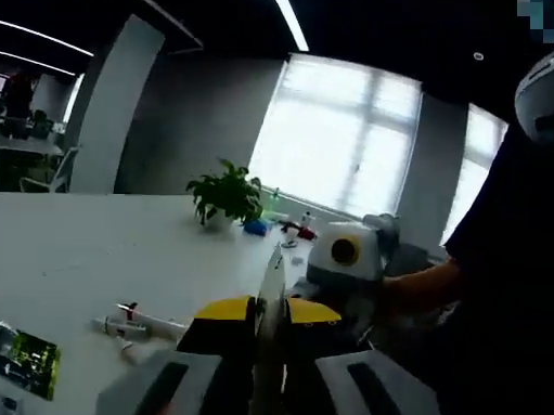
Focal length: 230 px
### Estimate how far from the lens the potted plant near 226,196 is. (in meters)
1.07 metres

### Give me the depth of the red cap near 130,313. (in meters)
0.35 metres

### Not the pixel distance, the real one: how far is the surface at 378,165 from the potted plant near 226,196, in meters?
1.90 metres

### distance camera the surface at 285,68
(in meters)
2.57 metres

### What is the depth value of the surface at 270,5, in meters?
1.84 metres

